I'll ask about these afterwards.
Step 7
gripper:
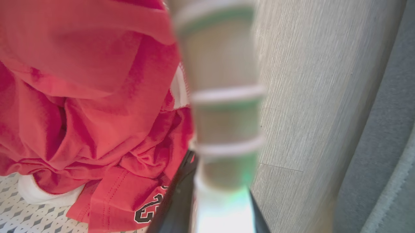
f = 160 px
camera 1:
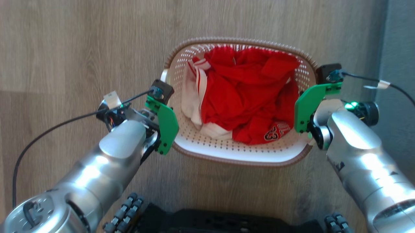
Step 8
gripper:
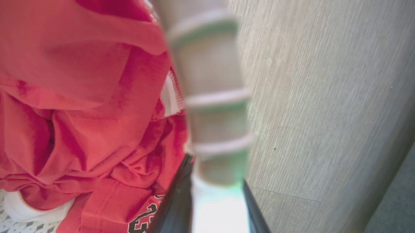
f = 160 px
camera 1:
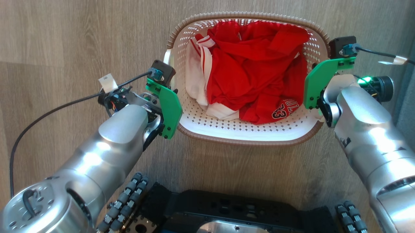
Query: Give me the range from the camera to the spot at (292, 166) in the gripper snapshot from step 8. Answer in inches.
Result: Approx. 7.0 inches
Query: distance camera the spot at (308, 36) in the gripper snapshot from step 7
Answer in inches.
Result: Approx. 8.0 inches
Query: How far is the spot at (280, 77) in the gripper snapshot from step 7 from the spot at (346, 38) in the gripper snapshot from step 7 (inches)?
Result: Approx. 3.6 inches
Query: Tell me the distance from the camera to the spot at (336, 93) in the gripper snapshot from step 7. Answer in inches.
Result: Approx. 8.2 inches
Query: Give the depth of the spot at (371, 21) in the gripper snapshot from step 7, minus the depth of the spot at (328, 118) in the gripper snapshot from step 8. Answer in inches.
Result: 1.0 inches
